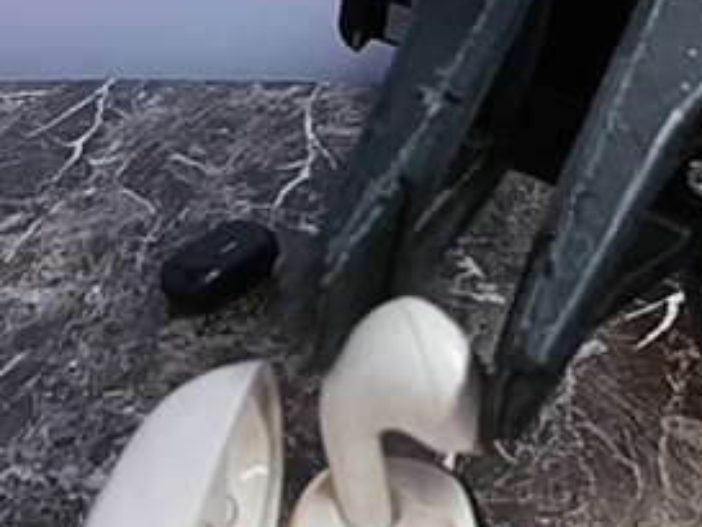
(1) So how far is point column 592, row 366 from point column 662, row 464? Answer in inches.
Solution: My estimate is 2.5 inches.
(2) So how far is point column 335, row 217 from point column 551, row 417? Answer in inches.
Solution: My estimate is 11.1 inches.
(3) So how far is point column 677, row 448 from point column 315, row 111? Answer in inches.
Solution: My estimate is 14.9 inches.
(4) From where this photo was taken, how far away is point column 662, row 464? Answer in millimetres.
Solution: Looks like 325 millimetres.
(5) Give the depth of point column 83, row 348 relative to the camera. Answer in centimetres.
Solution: 39.6 centimetres from the camera.
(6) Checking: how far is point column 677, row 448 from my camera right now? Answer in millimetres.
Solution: I'd estimate 332 millimetres.
